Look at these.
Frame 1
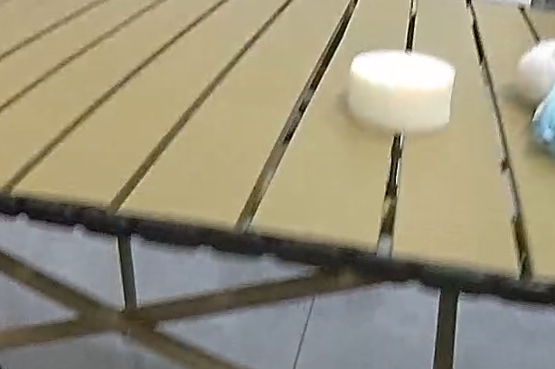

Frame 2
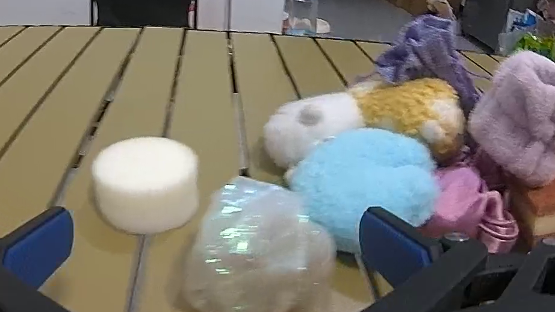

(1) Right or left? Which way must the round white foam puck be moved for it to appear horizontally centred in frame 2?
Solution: right
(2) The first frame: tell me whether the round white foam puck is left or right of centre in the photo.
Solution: right
